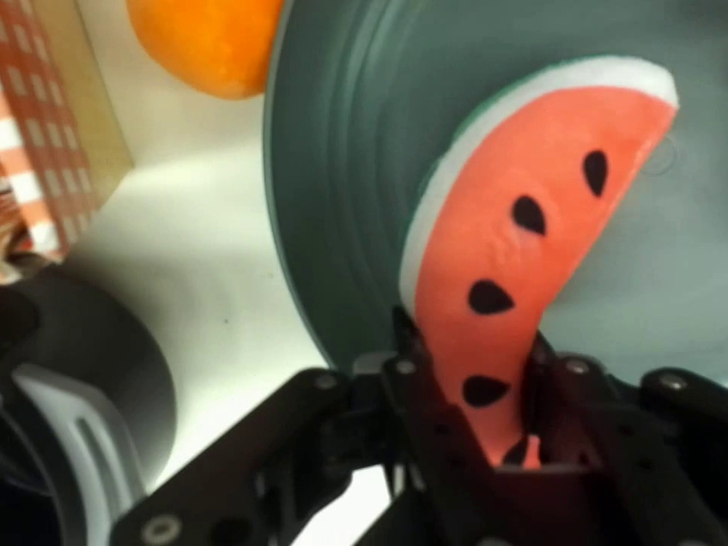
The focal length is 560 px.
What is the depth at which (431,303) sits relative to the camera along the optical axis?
141mm

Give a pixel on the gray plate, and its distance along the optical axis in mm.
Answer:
(713, 281), 202 mm

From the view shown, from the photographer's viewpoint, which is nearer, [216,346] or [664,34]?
[664,34]

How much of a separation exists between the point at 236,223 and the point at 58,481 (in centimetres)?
10.3

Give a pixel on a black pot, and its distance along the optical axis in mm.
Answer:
[113,341], 188 mm

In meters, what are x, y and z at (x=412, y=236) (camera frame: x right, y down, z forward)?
(0.013, -0.009, 0.145)

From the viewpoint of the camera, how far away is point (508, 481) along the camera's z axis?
93mm

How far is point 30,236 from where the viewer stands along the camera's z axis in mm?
118

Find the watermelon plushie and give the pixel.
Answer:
(515, 219)

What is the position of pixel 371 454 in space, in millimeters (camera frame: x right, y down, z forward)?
(2, 40, 123)

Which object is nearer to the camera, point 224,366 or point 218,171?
point 218,171

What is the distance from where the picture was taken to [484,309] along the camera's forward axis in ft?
0.457

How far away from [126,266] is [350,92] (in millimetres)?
109

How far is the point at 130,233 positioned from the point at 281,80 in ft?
0.294

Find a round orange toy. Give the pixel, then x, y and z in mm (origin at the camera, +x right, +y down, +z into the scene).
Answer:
[209,45], at (-43, -64, 155)

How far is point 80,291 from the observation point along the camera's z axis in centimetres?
19.8

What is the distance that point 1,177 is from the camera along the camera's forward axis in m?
0.201

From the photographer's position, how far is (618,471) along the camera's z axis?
0.088 meters

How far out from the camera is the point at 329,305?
0.185m

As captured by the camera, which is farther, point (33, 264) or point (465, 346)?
point (465, 346)

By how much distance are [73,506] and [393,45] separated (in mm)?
164
